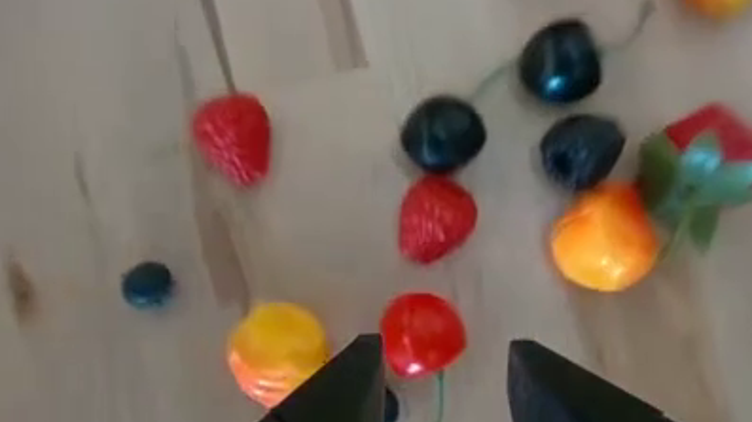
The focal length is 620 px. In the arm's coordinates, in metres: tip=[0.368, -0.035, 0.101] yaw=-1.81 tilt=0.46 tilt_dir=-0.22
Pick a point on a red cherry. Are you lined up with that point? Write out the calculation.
Red cherry: at (421, 334)
Where the gripper would land: (430, 346)
Gap right in the image ≈ -0.002 m
Gap up in the image ≈ 0.005 m
Image right, in the arm's axes = (cos(yaw), sin(yaw)) = (cos(-1.81), sin(-1.81)) = (-0.237, -0.972)
Image up, in the arm's axes = (-sin(yaw), cos(yaw)) = (0.972, -0.237)
Move = gap right × image right + gap up × image up = -0.002 × (-0.237, -0.972) + 0.005 × (0.972, -0.237) = (0.005, 0.001) m
Goal = tip + move = (0.368, -0.035) + (0.005, 0.001) = (0.373, -0.034) m
Distance to move = √(0.005² + 0.001²) = 0.005 m
Lined up (within 0.02 m)? 0.005 < 0.02, so yes
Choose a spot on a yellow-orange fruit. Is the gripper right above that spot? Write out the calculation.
Yellow-orange fruit: at (277, 349)
Where the gripper would land: (430, 346)
Gap right in the image ≈ -0.043 m
Gap up in the image ≈ 0.001 m
Image right, in the arm's axes = (cos(yaw), sin(yaw)) = (cos(-1.81), sin(-1.81)) = (-0.237, -0.972)
Image up, in the arm's axes = (-sin(yaw), cos(yaw)) = (0.972, -0.237)
Move = gap right × image right + gap up × image up = -0.043 × (-0.237, -0.972) + 0.001 × (0.972, -0.237) = (0.011, 0.042) m
Goal = tip + move = (0.368, -0.035) + (0.011, 0.042) = (0.379, 0.007) m
Distance to move = √(0.011² + 0.042²) = 0.043 m
Lined up (within 0.02 m)? 0.043 ≥ 0.02, so no
